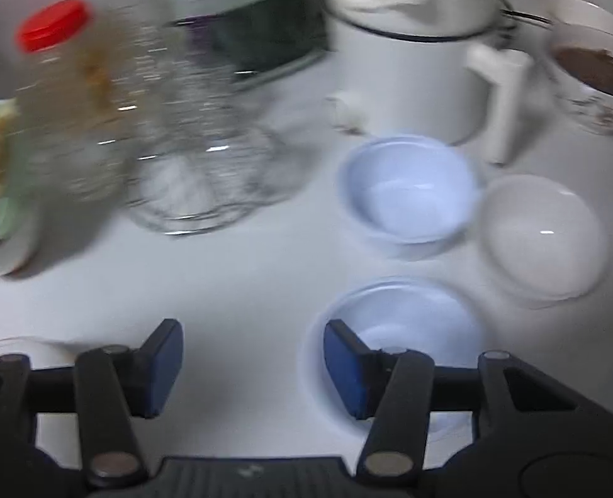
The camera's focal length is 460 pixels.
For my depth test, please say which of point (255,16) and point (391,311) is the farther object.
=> Point (255,16).
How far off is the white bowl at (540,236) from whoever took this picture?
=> 14.8 in.
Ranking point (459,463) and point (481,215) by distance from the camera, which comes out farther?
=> Point (481,215).
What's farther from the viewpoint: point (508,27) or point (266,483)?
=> Point (508,27).
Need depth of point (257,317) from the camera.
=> 14.5 in.
